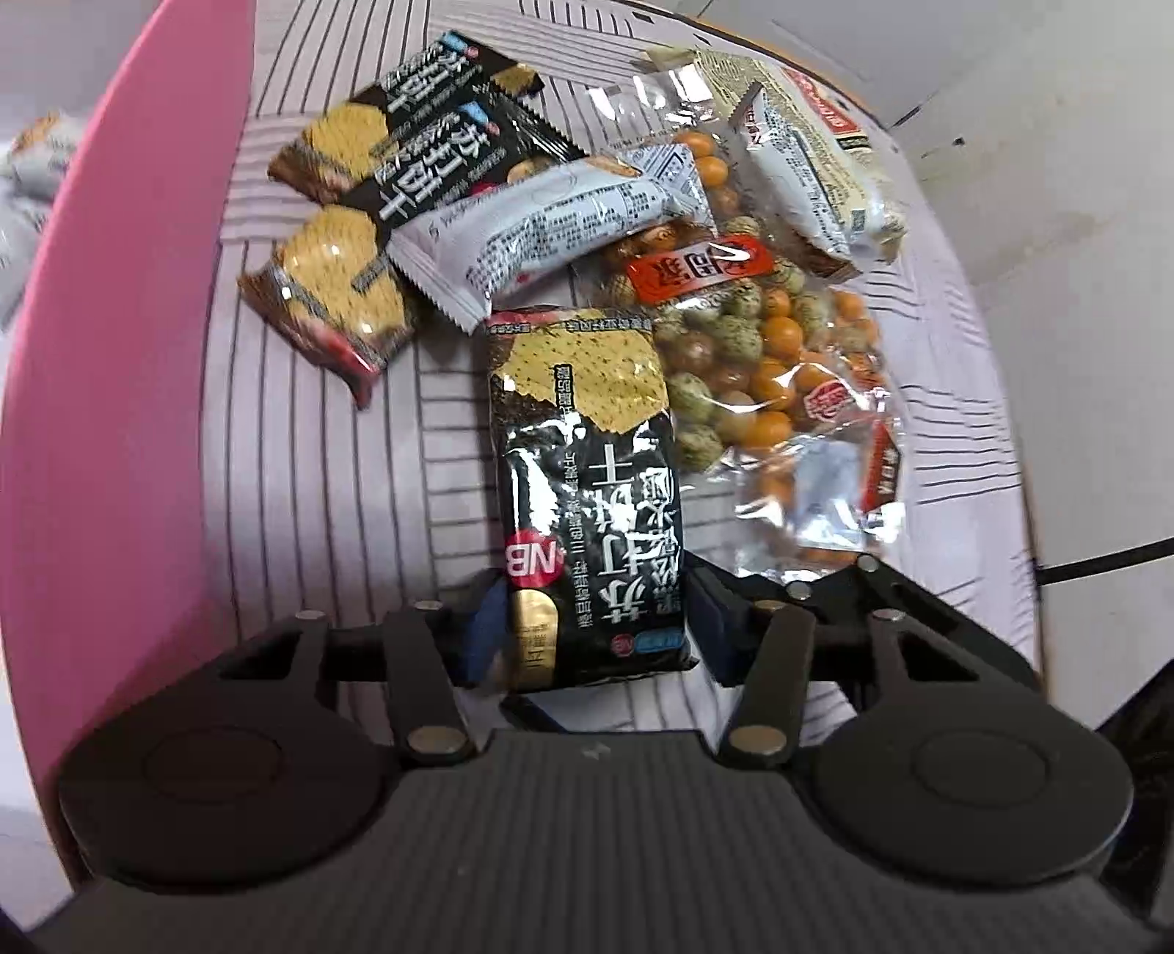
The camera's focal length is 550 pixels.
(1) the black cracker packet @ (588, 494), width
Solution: 5.1cm
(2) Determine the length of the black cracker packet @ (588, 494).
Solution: 10.8cm
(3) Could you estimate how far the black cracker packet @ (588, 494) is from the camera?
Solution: 15.0cm
